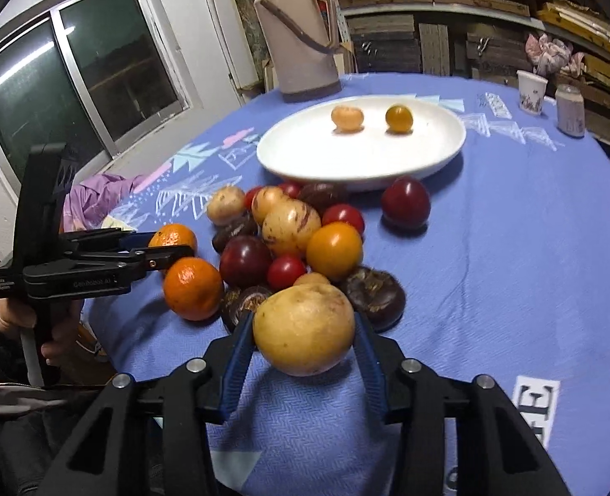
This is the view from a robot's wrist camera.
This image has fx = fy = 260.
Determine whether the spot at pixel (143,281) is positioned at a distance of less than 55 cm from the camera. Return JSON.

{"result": true}

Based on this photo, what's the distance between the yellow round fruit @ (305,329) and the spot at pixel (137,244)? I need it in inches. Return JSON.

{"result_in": 7.9}

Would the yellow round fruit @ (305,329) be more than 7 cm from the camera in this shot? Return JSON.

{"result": true}

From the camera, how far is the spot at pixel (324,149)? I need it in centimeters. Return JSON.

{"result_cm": 31.7}

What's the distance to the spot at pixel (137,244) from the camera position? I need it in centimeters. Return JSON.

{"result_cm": 20.9}

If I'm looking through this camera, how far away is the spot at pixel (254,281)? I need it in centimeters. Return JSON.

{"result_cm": 17.5}

